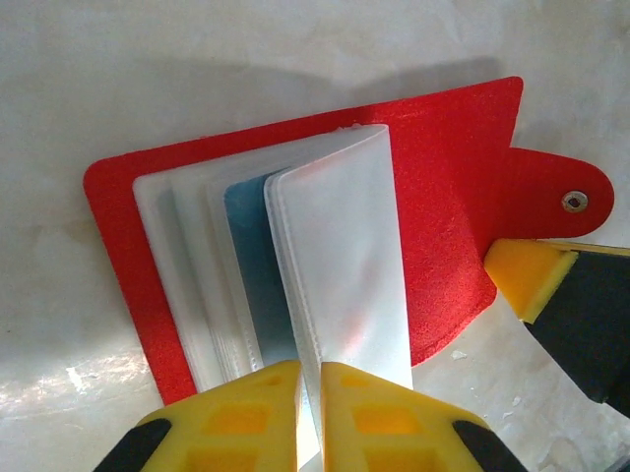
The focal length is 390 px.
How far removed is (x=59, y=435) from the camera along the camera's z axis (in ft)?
0.338

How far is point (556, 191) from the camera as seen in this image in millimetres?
164

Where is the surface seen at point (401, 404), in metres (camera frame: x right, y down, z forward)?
(0.017, 0.030, 0.070)

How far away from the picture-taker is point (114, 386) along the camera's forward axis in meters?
0.108

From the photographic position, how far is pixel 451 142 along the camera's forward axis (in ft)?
0.478

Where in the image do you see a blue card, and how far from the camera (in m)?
(251, 256), 0.095 m

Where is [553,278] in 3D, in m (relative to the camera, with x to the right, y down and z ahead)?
(0.095, 0.015, 0.148)

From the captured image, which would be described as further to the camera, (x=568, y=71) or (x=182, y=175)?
(x=568, y=71)

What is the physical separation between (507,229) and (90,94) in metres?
0.169

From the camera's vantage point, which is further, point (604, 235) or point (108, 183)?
point (604, 235)

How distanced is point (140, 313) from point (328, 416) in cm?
6.3

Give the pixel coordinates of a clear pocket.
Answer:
(340, 256)

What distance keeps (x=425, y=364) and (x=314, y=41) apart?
0.474ft

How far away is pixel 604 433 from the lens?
1.117ft

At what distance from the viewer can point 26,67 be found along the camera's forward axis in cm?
8.2

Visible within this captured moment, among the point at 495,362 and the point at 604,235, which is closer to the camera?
the point at 495,362

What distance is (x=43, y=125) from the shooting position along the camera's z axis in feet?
0.282

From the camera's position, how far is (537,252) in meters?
0.156

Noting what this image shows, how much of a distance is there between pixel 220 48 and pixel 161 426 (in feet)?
0.295
